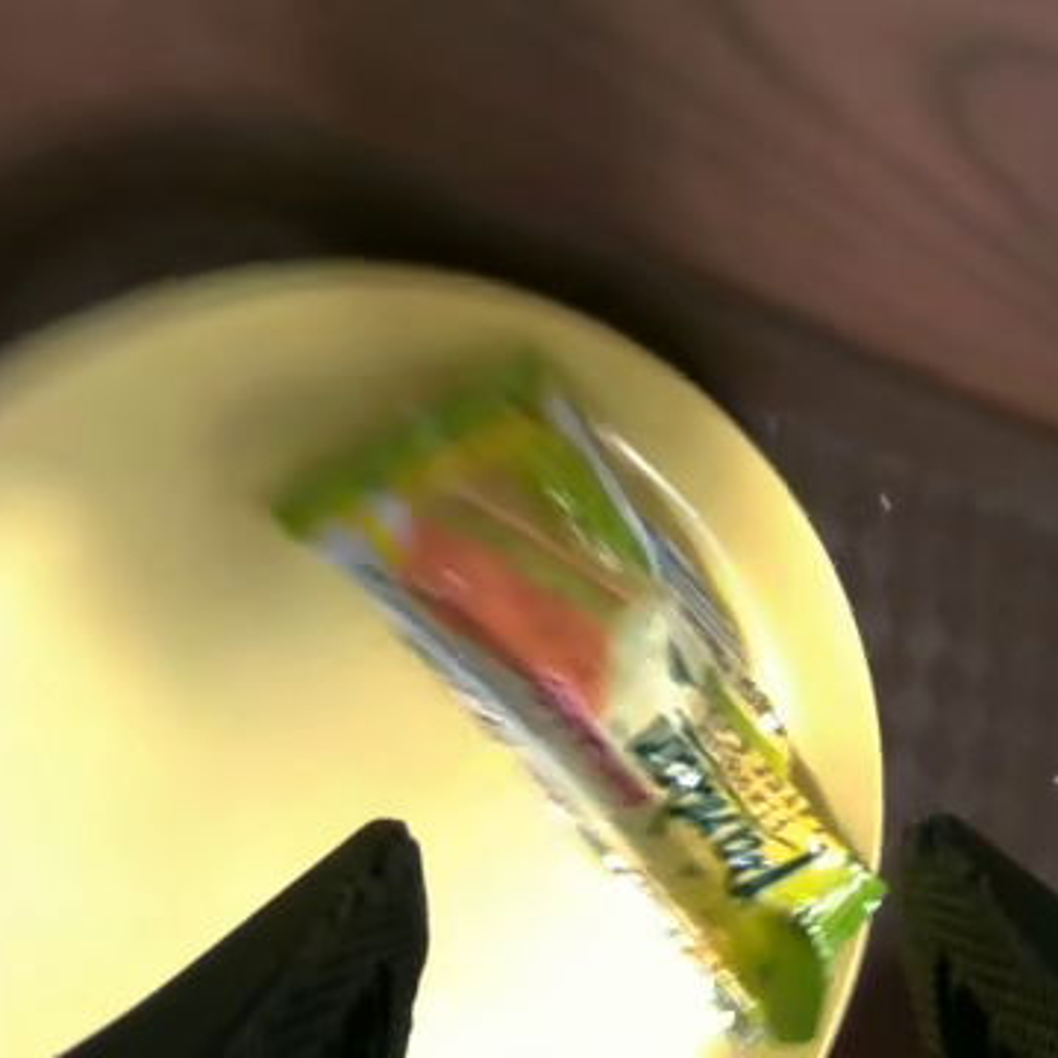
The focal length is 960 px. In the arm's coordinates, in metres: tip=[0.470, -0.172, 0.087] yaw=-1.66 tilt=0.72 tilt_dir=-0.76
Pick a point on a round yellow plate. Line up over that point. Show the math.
Round yellow plate: at (30, 648)
Where the gripper would land: (416, 754)
Gap right in the picture ≈ -0.060 m
Gap up in the picture ≈ 0.020 m
Picture right, in the arm's axes = (cos(yaw), sin(yaw)) = (cos(-1.66), sin(-1.66)) = (-0.089, -0.996)
Picture up, in the arm's axes = (-sin(yaw), cos(yaw)) = (0.996, -0.089)
Move = gap right * picture right + gap up * picture up = -0.060 * (-0.089, -0.996) + 0.020 * (0.996, -0.089) = (0.025, 0.058) m
New position = tip + move = (0.470, -0.172) + (0.025, 0.058) = (0.495, -0.114) m
Distance to move = sqrt(0.025^2 + 0.058^2) = 0.063 m
Already lined up (within 0.02 m)? 0.063 >= 0.02, so no
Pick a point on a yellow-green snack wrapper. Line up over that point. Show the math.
Yellow-green snack wrapper: at (586, 692)
Where the gripper would land: (416, 754)
Gap right in the picture ≈ 0.027 m
Gap up in the picture ≈ 0.011 m
Picture right, in the arm's axes = (cos(yaw), sin(yaw)) = (cos(-1.66), sin(-1.66)) = (-0.089, -0.996)
Picture up, in the arm's axes = (-sin(yaw), cos(yaw)) = (0.996, -0.089)
Move = gap right * picture right + gap up * picture up = 0.027 * (-0.089, -0.996) + 0.011 * (0.996, -0.089) = (0.009, -0.028) m
New position = tip + move = (0.470, -0.172) + (0.009, -0.028) = (0.479, -0.200) m
Distance to move = sqrt(0.009^2 + (-0.028)^2) = 0.029 m
Already lined up (within 0.02 m)? 0.029 >= 0.02, so no
